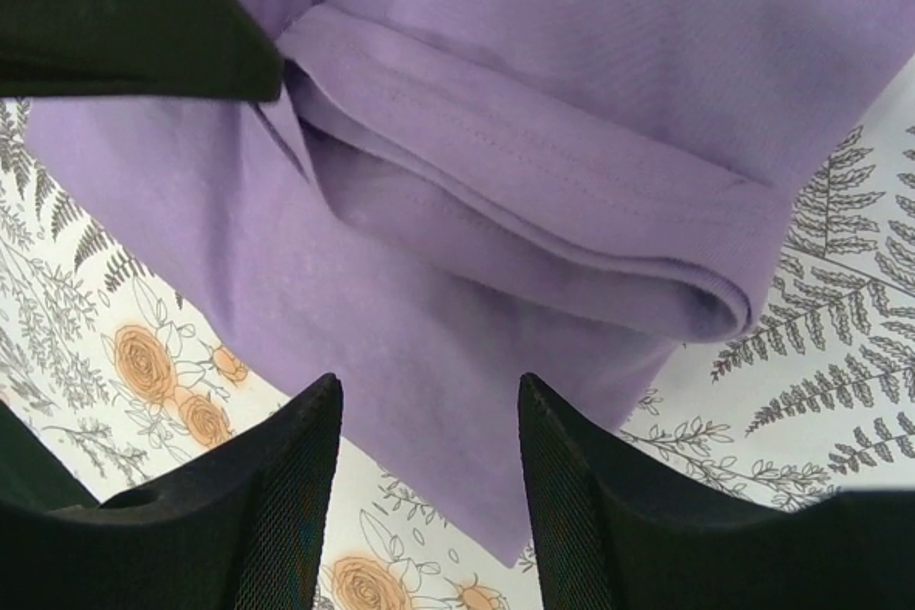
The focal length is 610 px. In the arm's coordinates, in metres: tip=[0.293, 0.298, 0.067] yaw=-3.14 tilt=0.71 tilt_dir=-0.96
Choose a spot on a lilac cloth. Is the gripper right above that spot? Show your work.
Lilac cloth: at (548, 167)
Where the gripper would land: (479, 343)
Error right in the picture ~ 0.021 m
Error up in the picture ~ 0.052 m
Picture right, in the arm's axes = (cos(yaw), sin(yaw)) = (cos(-3.14), sin(-3.14)) = (-1.000, -0.002)
Picture up, in the arm's axes = (-sin(yaw), cos(yaw)) = (0.002, -1.000)
Move = error right * picture right + error up * picture up = 0.021 * (-1.000, -0.002) + 0.052 * (0.002, -1.000) = (-0.021, -0.052) m
Target = tip + move = (0.293, 0.298) + (-0.021, -0.052) = (0.272, 0.246) m
Length of the move = sqrt((-0.021)**2 + (-0.052)**2) = 0.056 m
Lined up (within 0.02 m)? 0.056 >= 0.02, so no
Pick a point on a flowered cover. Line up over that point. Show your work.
Flowered cover: at (810, 407)
Where the gripper would land: (479, 343)
Error right in the picture ~ 0.087 m
Error up in the picture ~ -0.011 m
Picture right, in the arm's axes = (cos(yaw), sin(yaw)) = (cos(-3.14), sin(-3.14)) = (-1.000, -0.002)
Picture up, in the arm's axes = (-sin(yaw), cos(yaw)) = (0.002, -1.000)
Move = error right * picture right + error up * picture up = 0.087 * (-1.000, -0.002) + (-0.011) * (0.002, -1.000) = (-0.087, 0.011) m
Target = tip + move = (0.293, 0.298) + (-0.087, 0.011) = (0.206, 0.309) m
Length of the move = sqrt((-0.087)**2 + 0.011**2) = 0.088 m
Lined up already (within 0.02 m)? 0.088 >= 0.02, so no
